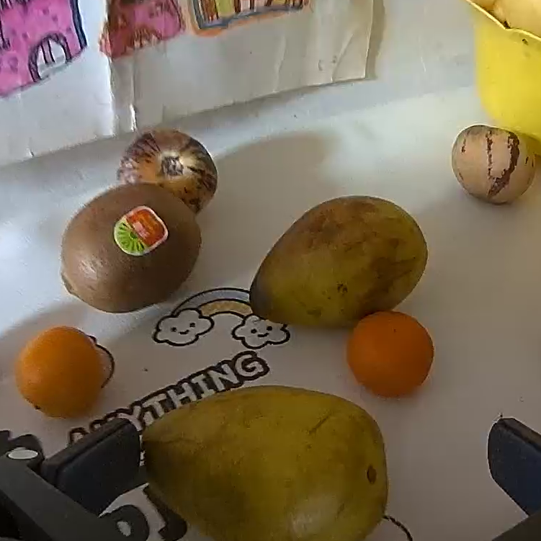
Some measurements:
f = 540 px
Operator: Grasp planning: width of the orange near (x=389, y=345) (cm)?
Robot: 3.3 cm
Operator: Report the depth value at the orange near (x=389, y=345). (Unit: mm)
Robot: 199 mm
